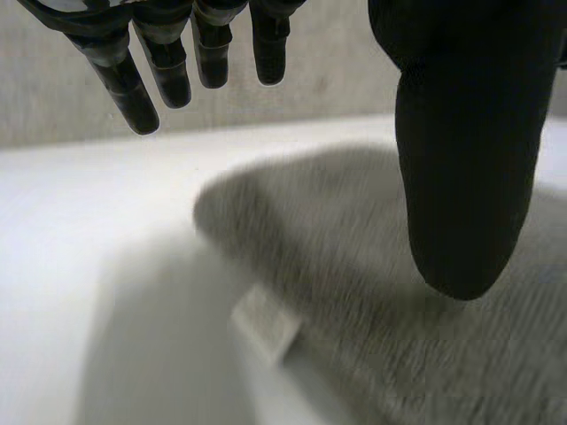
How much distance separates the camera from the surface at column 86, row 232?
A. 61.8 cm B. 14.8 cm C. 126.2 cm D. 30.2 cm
D
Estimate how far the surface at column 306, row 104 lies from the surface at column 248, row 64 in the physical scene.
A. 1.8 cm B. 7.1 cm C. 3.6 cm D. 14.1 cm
D
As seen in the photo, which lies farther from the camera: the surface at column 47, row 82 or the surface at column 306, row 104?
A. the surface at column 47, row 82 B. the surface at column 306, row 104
B
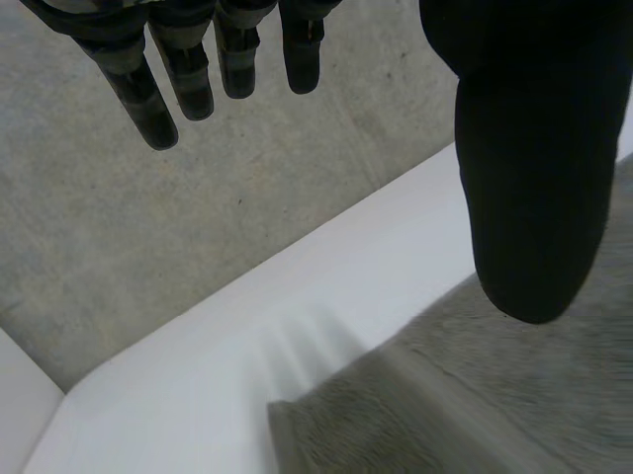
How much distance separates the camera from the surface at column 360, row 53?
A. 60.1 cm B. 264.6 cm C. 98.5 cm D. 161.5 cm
A
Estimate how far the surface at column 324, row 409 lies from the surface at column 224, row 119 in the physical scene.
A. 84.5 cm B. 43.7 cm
B
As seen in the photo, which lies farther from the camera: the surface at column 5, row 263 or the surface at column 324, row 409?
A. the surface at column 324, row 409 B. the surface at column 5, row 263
B
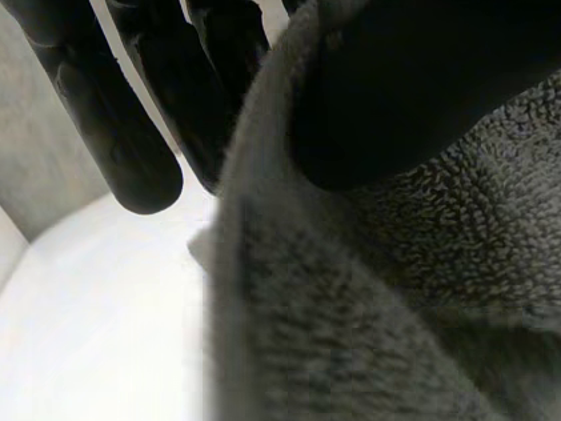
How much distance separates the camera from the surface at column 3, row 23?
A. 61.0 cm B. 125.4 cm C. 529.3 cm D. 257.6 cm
A
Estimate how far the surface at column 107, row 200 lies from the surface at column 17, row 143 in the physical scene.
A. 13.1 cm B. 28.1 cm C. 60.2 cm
A
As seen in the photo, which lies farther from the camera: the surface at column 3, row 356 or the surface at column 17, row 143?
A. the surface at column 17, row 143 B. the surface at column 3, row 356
A
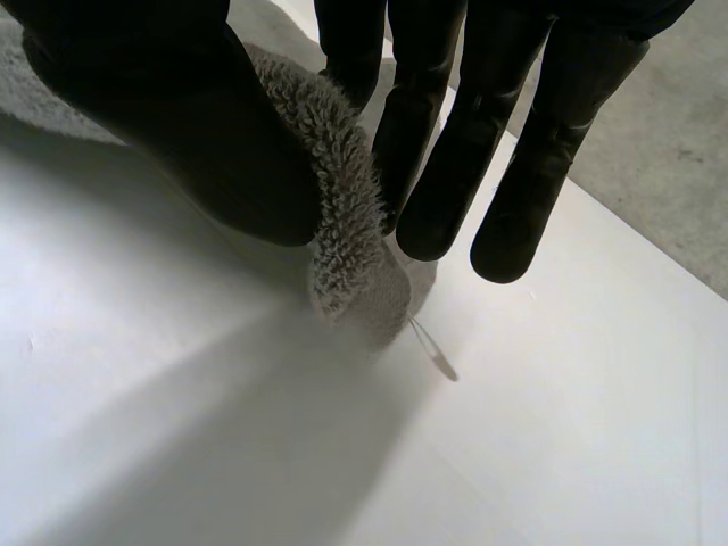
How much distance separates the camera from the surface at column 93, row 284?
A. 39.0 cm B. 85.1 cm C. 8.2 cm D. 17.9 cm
D
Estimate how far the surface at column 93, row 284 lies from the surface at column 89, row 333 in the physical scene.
2.3 cm
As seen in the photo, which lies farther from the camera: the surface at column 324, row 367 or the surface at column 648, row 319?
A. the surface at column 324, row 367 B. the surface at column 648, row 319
B
